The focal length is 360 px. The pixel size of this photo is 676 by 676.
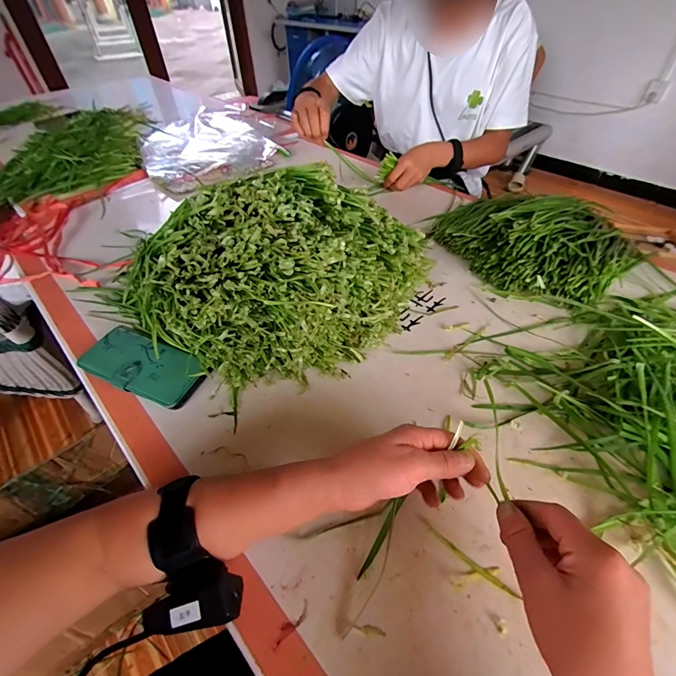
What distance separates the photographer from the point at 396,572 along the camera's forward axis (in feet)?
1.002

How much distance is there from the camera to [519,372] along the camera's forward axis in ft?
1.442

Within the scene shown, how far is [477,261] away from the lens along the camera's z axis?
57.6 centimetres

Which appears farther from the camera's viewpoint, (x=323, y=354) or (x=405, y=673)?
(x=323, y=354)

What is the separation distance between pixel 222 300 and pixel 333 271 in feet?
0.422

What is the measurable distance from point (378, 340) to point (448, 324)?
109 millimetres

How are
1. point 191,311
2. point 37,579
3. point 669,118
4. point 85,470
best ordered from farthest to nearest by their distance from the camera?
point 669,118 → point 85,470 → point 191,311 → point 37,579

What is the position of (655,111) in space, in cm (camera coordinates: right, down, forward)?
(170.2, -121.5, 192.0)

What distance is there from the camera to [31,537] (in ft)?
0.862

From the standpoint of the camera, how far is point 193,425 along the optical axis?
0.411 meters

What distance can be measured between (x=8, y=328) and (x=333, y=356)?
94.2 centimetres

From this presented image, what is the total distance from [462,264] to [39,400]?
4.528 feet

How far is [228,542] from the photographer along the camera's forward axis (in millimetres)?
286

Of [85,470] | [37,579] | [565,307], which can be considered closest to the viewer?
[37,579]

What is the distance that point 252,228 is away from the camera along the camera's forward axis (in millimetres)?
407

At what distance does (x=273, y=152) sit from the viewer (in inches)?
37.85

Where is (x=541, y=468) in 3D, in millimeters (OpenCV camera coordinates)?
(205, 132, 360)

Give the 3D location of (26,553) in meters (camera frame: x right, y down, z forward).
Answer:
(-0.217, 0.150, 0.249)

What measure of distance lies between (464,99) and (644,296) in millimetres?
582

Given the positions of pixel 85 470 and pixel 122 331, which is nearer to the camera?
pixel 122 331

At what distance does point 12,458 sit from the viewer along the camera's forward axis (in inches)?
43.37

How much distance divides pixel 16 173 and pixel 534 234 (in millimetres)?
1055

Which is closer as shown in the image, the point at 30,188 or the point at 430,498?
the point at 430,498
